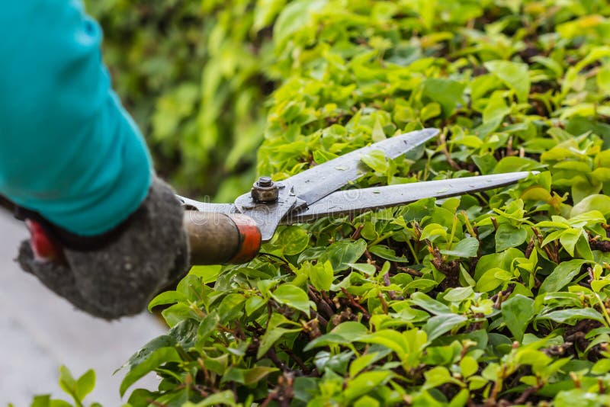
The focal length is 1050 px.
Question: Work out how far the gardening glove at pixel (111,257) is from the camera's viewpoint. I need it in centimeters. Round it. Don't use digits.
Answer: seventy-nine centimetres

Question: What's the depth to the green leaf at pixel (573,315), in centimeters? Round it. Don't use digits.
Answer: eighty-six centimetres

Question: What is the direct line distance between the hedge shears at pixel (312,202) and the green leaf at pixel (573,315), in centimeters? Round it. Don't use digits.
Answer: twenty-six centimetres

